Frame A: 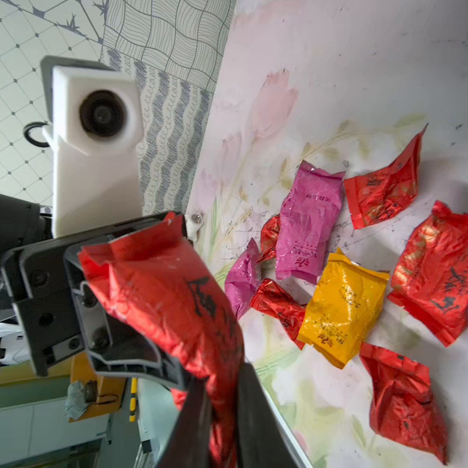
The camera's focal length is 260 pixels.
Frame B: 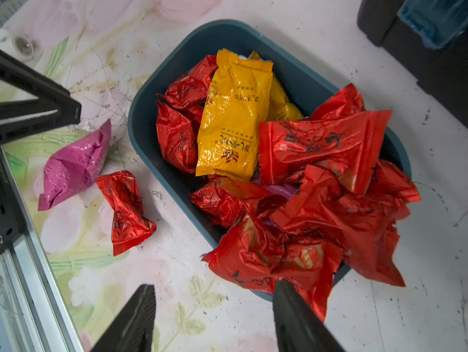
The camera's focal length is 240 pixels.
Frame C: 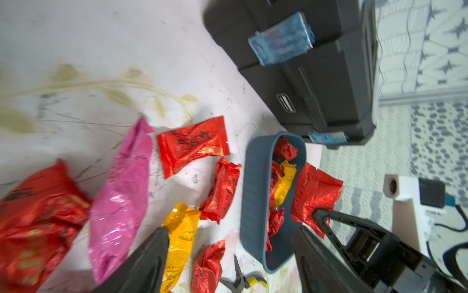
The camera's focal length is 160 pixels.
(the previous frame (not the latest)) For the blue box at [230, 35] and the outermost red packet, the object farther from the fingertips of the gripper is the blue box.
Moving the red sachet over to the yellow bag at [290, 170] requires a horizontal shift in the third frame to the right.
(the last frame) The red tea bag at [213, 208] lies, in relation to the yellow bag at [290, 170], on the left side of it in the image.
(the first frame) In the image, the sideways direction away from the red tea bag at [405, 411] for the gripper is left.
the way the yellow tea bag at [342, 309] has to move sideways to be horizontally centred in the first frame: left.
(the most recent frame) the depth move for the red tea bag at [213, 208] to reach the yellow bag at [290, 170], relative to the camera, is farther
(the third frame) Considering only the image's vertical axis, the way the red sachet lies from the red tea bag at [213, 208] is up.
